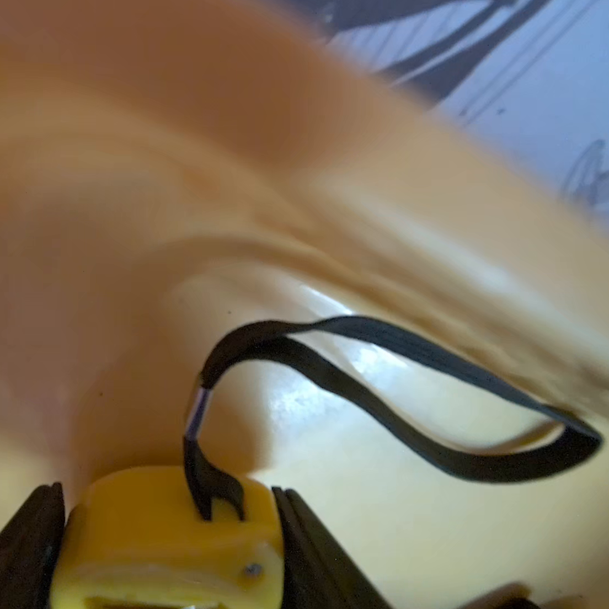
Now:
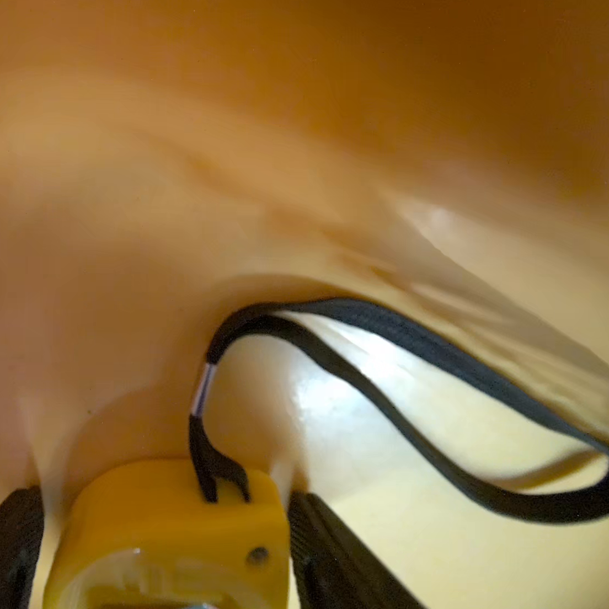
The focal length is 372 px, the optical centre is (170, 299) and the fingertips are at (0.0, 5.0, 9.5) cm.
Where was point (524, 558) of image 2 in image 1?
[498, 520]
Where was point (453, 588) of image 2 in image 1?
[433, 550]
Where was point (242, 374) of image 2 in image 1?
[230, 382]
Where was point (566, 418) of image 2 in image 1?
[532, 396]
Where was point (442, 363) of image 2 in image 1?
[433, 364]
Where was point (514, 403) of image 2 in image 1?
[493, 388]
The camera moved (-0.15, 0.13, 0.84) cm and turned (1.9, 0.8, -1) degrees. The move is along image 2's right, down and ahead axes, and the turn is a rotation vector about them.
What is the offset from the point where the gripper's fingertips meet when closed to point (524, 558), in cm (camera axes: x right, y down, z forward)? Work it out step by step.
Match in image 1: (498, 520)
Lens distortion: small
With the camera's turn undone = (498, 520) rotated by (-1.9, -0.8, 1) degrees = (492, 540)
Parallax in x = 492 - 524 = -32 px
Pixels from centre = 492 - 170 = 322 px
Depth = (focal length · move right - pixels from centre · move ahead) / parallax = (372 · (-0.15) - 322 · 0.84) / (-32) = (-55.8 - 270.48) / (-32) = -326.28 / (-32) = 10.2 cm
Right of the camera ≈ 9.8 cm
Down from the camera ≈ 6.7 cm
From the fingertips = (right, down, depth) - fingertips = (9.8, 6.7, 10.2) - (0.0, 5.0, 9.5) = (9.8, 1.7, 0.7) cm
Between the fingers? no
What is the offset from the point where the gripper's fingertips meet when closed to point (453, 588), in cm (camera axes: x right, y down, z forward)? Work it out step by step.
Match in image 1: (433, 550)
Lens distortion: small
With the camera's turn undone = (433, 550) rotated by (-1.9, -0.8, 1) degrees = (427, 570)
Parallax in x = 427 - 453 = -26 px
Pixels from centre = 427 - 170 = 257 px
Depth = (focal length · move right - pixels from centre · move ahead) / parallax = (372 · (-0.15) - 257 · 0.84) / (-26) = (-55.8 - 215.88) / (-26) = -271.68 / (-26) = 10.4 cm
Right of the camera ≈ 8.0 cm
Down from the camera ≈ 7.6 cm
From the fingertips = (right, down, depth) - fingertips = (8.0, 7.6, 10.4) - (0.0, 5.0, 9.5) = (8.0, 2.6, 0.9) cm
Between the fingers? no
